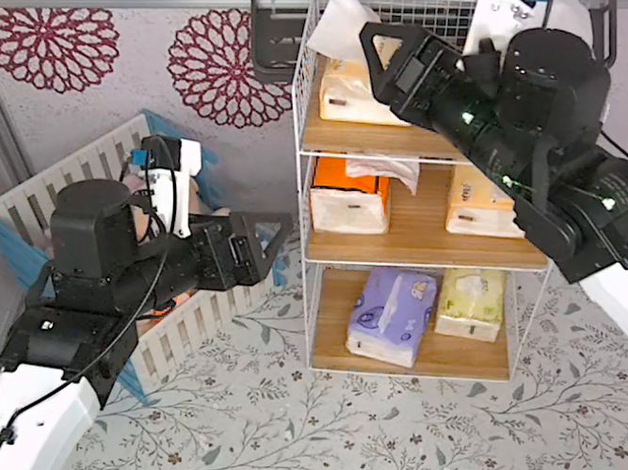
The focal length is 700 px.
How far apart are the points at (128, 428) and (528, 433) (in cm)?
56.1
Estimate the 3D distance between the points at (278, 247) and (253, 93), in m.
0.508
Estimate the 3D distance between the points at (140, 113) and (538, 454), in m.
0.785
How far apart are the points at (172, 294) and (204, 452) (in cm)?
39.9
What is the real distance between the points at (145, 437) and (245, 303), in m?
0.256
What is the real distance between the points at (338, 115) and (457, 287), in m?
0.394
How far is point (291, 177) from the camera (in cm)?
75.9
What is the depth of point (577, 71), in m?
0.447
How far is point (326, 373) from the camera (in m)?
1.041
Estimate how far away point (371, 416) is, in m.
0.993
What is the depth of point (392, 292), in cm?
104.2
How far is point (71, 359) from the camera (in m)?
0.513
